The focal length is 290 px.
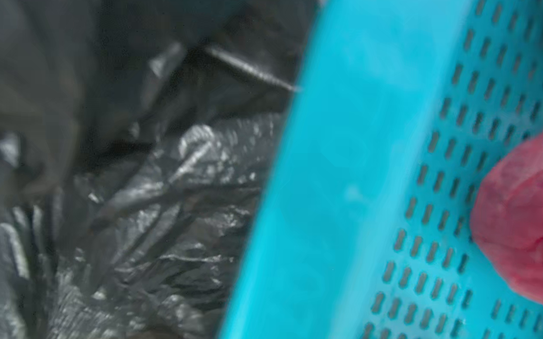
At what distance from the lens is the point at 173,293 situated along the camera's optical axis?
132 millimetres

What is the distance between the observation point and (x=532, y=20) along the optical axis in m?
0.145

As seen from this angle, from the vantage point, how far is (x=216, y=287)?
0.133 meters

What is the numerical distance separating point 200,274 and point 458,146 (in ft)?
0.449

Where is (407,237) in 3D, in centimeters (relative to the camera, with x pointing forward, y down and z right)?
(14.0, 3.2, 6.8)

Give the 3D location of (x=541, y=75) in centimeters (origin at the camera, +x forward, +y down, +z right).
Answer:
(14.5, -4.2, 13.1)

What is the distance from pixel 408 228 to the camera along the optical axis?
14.0 centimetres

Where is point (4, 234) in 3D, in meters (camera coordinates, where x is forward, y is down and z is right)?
(0.121, 0.026, -0.112)

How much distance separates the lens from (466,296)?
0.143 m

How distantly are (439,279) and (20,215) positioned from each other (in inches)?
7.67

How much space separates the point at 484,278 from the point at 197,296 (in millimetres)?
147

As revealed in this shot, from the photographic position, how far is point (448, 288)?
0.142 metres

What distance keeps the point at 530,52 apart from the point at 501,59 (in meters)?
0.015

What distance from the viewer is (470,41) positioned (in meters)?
0.142

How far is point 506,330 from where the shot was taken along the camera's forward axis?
14.5 cm

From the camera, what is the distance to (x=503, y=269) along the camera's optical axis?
0.429ft
